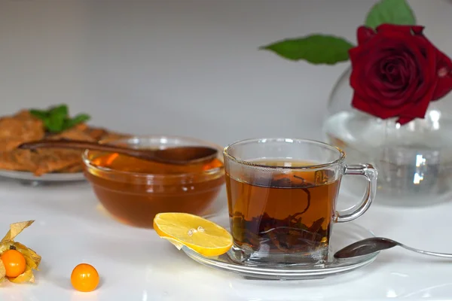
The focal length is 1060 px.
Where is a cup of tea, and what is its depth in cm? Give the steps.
Pixel: (288, 199)
Opposite edges: (230, 227), (369, 164)
Span in pixels = √((369 - 230)² + (227 - 164)²) = 153 px
Real span ≈ 11.0 cm
Depth = focal length · real span / span in pixels = 1060 · 11.0 / 153 = 76.2 cm
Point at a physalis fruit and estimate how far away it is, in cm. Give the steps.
Pixel: (84, 278)
Opposite edges: (77, 265), (92, 290)
Span in pixels = √((92 - 77)² + (290 - 265)²) = 29 px
Real span ≈ 2.0 cm
Depth = focal length · real span / span in pixels = 1060 · 2.0 / 29 = 73.1 cm
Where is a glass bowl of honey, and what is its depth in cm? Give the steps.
Pixel: (153, 180)
Opposite edges: (85, 176), (224, 182)
Span in pixels = √((224 - 85)² + (182 - 176)²) = 139 px
Real span ≈ 11.1 cm
Depth = focal length · real span / span in pixels = 1060 · 11.1 / 139 = 84.6 cm
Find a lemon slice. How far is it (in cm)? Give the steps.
Pixel: (193, 233)
Opposite edges: (154, 220), (231, 245)
Span in pixels = √((231 - 154)² + (245 - 220)²) = 81 px
Real span ≈ 5.9 cm
Depth = focal length · real span / span in pixels = 1060 · 5.9 / 81 = 77.2 cm
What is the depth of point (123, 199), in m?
0.839
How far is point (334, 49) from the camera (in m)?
0.994
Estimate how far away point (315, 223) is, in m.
0.763
